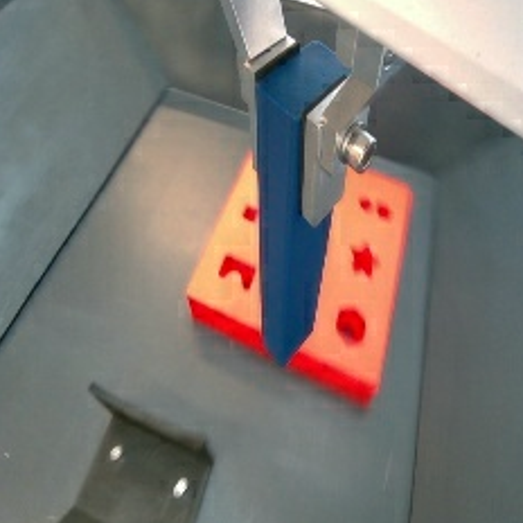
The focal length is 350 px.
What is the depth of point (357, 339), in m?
0.406
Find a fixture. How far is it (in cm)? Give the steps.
Pixel: (138, 465)
Edges: (93, 464), (201, 494)
Span in the image = sqrt((201 - 93)**2 + (494 - 464)**2) = 112 px
Physical span ~ 11.8 cm
Distance = focal length * physical span / span in the image = 350 * 11.8 / 112 = 36.9 cm
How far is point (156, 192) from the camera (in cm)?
53.6
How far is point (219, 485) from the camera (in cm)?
36.9
